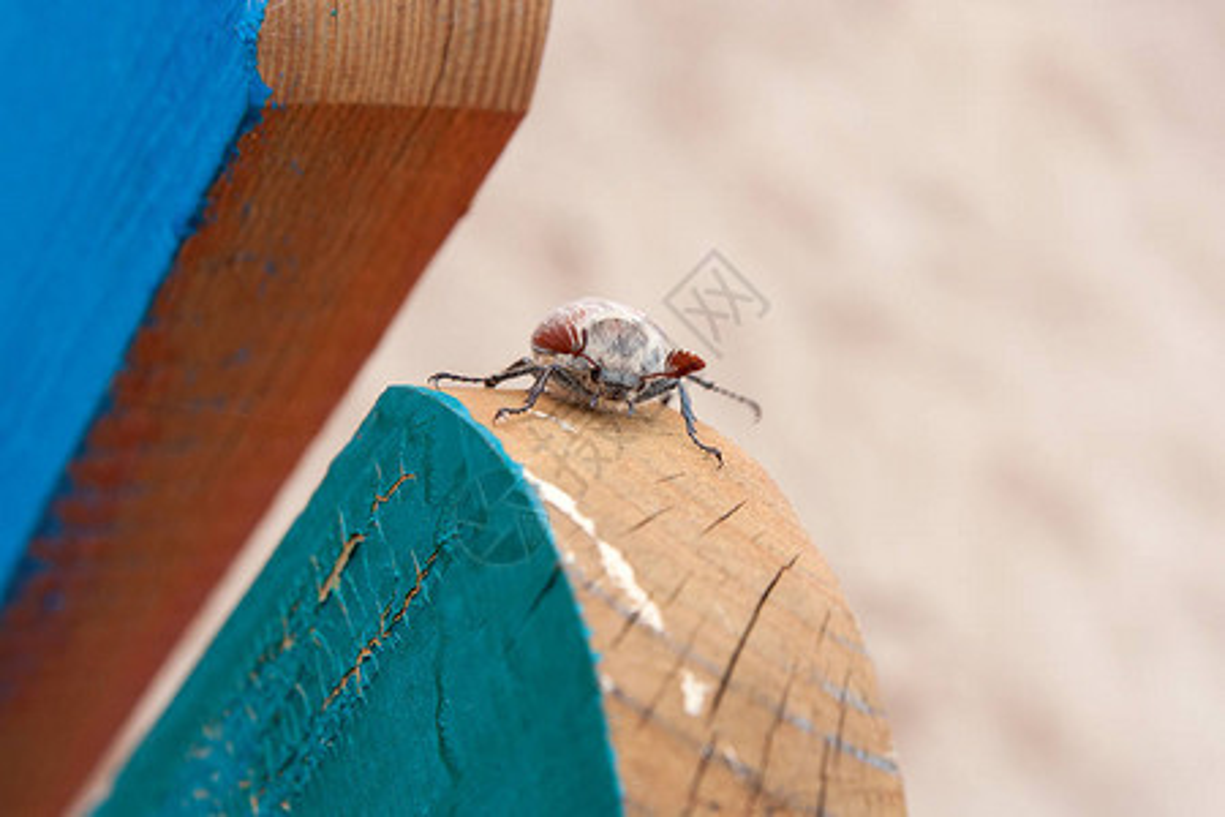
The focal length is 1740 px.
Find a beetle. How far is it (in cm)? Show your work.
Location: (605, 363)
Edges: (431, 377), (760, 407)
Size in pixels = √((760 - 431)² + (407 - 377)²) = 330 px
True size ≈ 2.7 cm
Distance = focal length · true size / size in pixels = 1740 · 2.7 / 330 = 14.2 cm
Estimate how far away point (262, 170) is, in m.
0.111
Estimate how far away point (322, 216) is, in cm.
11.8
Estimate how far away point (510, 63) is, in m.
0.115
